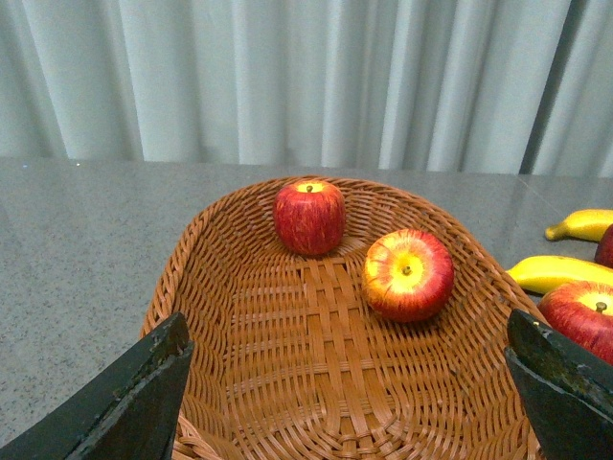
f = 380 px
Query: At what distance from the camera does pixel (566, 369) appear? In cm, please.
Result: 7.7
Query: What's the depth to pixel (382, 129)? In cm, please.
Result: 64.0
Query: Distance of pixel (605, 147) from the lens? In cm, please.
Result: 64.5
Query: Figure out whether pixel (122, 445) or pixel (260, 342) is nearer the camera.
Result: pixel (122, 445)
Query: If I'm looking through this camera, how far away is pixel (566, 238)? In cm, please.
Result: 46.0
Query: If you stretched a string from pixel (260, 342) straight to pixel (382, 129), how long would it be? In cm, please.
Result: 46.9
Query: Quick one: depth of pixel (215, 67)? In cm, please.
Result: 61.4
Query: Please compute the straight-line distance between pixel (605, 147) and pixel (566, 238). In cm, please.
Result: 31.0
